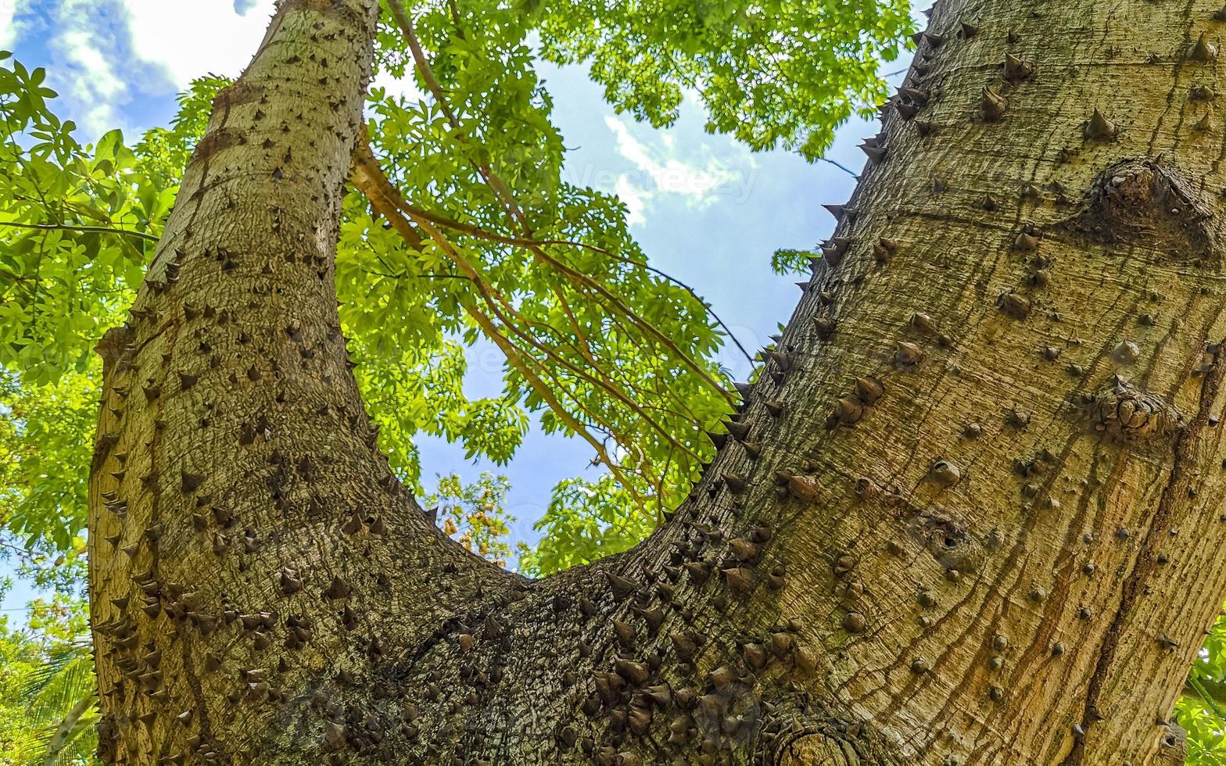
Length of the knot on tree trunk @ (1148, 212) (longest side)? 10.0 centimetres.
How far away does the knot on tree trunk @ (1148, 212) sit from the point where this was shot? 67.0 centimetres.
